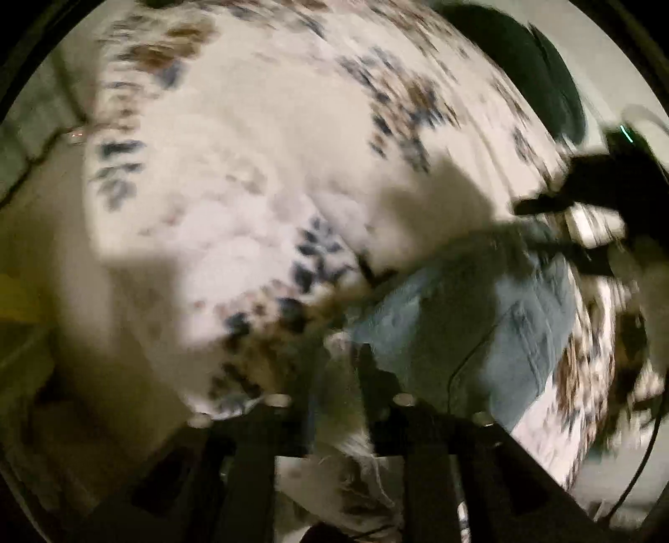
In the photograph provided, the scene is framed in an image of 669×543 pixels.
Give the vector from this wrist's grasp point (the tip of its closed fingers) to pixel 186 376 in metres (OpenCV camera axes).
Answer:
(-0.098, 0.027, 0.009)

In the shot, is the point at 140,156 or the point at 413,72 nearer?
the point at 140,156

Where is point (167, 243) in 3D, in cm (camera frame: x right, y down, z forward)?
(-12.5, -2.9, 15.8)

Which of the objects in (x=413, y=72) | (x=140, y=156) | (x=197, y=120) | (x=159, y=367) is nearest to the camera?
(x=159, y=367)

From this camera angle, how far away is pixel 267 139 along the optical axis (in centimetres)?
20.3

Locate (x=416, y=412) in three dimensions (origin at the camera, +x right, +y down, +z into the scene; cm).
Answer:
(2.6, 4.3, 7.4)

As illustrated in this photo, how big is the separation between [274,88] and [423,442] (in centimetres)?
31.4

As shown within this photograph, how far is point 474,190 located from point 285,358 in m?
0.273

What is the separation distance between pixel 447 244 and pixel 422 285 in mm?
78

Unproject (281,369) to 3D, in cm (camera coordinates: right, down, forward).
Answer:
(-3.7, 5.8, 16.4)

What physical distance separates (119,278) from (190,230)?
0.067 meters

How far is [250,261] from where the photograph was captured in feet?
0.579

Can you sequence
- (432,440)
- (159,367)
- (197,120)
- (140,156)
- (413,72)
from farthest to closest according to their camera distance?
1. (413,72)
2. (197,120)
3. (140,156)
4. (159,367)
5. (432,440)

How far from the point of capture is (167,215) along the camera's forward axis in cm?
16.3

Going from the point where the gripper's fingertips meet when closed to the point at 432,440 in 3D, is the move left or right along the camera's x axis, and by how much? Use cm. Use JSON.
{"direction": "right", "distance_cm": 2.8}

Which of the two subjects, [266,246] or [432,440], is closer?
[432,440]

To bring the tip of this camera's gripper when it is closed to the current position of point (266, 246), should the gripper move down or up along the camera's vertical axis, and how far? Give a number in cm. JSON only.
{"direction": "up", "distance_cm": 6.2}

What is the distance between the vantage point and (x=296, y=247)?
7.48 inches

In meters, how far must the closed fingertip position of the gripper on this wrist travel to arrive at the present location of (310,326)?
0.050

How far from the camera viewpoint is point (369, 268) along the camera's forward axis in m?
0.201

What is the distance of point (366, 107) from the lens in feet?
0.782

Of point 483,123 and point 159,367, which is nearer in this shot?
point 159,367

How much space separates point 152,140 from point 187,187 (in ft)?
0.251

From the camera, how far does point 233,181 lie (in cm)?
18.6

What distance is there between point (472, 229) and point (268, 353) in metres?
0.231

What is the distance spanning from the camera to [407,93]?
272mm

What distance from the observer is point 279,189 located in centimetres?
19.8
